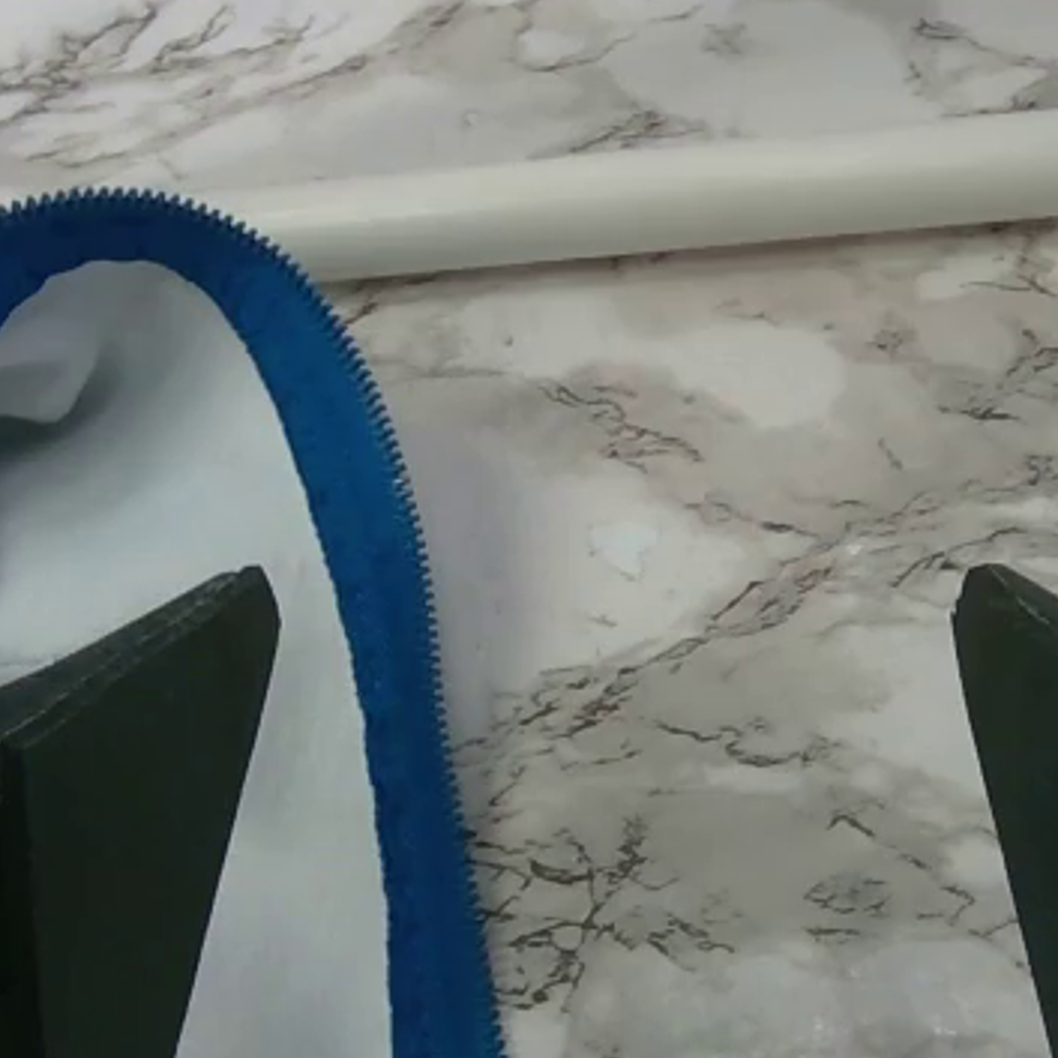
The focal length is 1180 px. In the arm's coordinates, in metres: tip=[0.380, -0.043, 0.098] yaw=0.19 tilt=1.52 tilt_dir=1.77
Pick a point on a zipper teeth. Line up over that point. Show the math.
Zipper teeth: pixel (136, 199)
Going straight down, the gripper lands at: (663, 829)
Gap right in the image: about -0.084 m
Gap up in the image: about 0.083 m
Image right, in the arm's axes = (cos(yaw), sin(yaw)) = (cos(0.19), sin(0.19)) = (0.982, 0.189)
Image up, in the arm's axes = (-sin(yaw), cos(yaw)) = (-0.189, 0.982)
Move = gap right * image right + gap up * image up = -0.084 * (0.982, 0.189) + 0.083 * (-0.189, 0.982) = (-0.098, 0.066) m
Target = tip + move = (0.380, -0.043) + (-0.098, 0.066) = (0.282, 0.023) m
Length of the move = sqrt((-0.098)^2 + 0.066^2) = 0.118 m
Lined up before the move (within 0.02 m)? 0.118 >= 0.02, so no
